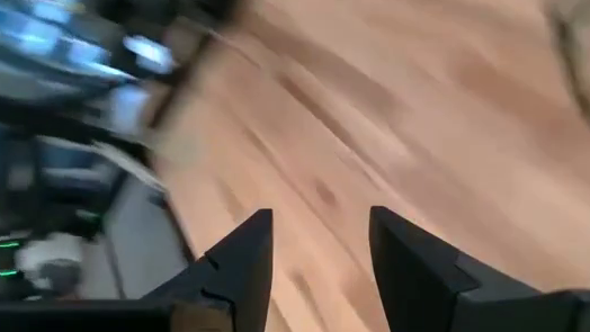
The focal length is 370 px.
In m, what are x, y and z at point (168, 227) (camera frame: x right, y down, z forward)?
(-0.247, 0.120, 0.707)

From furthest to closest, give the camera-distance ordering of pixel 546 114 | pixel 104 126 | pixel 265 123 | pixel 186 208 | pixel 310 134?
pixel 104 126, pixel 186 208, pixel 265 123, pixel 310 134, pixel 546 114

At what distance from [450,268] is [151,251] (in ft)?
2.44

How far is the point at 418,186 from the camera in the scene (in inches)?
16.12

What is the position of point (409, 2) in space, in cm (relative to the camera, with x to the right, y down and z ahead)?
(14.9, -21.4, 47.9)

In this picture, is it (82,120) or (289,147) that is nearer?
(289,147)

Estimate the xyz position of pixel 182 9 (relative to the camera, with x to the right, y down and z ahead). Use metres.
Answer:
(-0.199, -0.277, 0.638)

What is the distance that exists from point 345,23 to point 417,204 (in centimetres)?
29.5

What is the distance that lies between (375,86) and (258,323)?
1.431 ft

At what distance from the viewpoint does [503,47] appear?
387 millimetres

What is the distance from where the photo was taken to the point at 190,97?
2.556ft

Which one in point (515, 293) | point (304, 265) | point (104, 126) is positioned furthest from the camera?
point (104, 126)

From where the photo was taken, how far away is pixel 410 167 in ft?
1.38

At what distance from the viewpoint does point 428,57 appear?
44.0 centimetres

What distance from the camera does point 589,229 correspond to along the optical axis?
307 millimetres

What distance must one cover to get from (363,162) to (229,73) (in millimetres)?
367

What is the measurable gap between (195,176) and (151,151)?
20.3cm

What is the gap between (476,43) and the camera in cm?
40.7

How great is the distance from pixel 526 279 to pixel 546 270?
0.059 ft

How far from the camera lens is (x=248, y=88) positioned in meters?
0.66

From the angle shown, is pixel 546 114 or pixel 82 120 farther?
pixel 82 120

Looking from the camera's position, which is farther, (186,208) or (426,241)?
(186,208)

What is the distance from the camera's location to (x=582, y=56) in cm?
34.0
